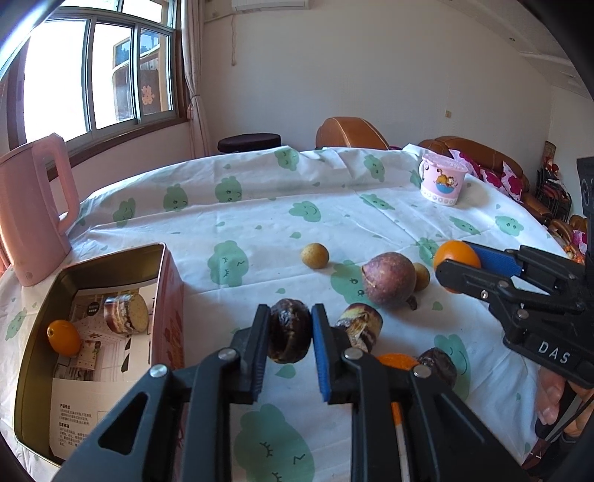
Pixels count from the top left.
nearer to lens (the point at (377, 340) / the point at (141, 143)) = the point at (377, 340)
camera range to the point at (126, 332) = 0.142 m
the point at (351, 65) observed depth = 1.695 m
3D dist the point at (364, 256) to the point at (239, 83) = 2.498 m
viewer distance to the point at (115, 170) = 1.037 m
closest to lens, the point at (239, 83) or the point at (364, 256) = the point at (364, 256)
3D dist the point at (115, 170) to the point at (377, 340) = 1.574 m
